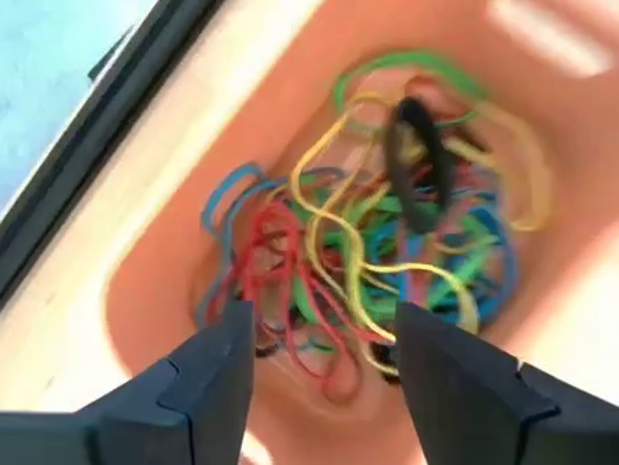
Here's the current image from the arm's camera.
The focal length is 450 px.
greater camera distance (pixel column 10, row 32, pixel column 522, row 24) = Pixel column 10, row 32.
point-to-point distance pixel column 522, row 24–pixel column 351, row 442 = 193 millimeters.
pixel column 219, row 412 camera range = 69 millimeters.
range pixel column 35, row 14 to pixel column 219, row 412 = 1318 millimeters.
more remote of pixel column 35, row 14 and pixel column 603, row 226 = Pixel column 35, row 14.
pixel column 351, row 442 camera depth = 216 millimeters.
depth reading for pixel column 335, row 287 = 200 millimeters.
